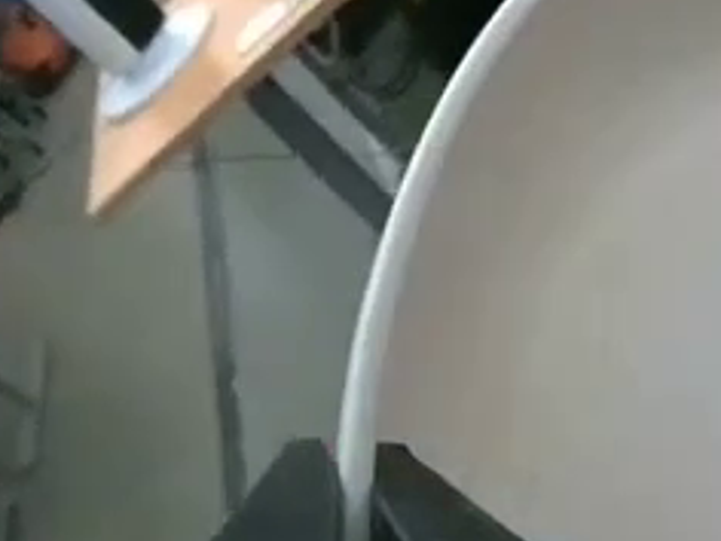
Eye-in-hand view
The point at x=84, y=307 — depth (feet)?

11.7

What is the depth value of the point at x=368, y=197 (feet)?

7.0

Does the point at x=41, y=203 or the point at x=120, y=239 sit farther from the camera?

point at x=41, y=203

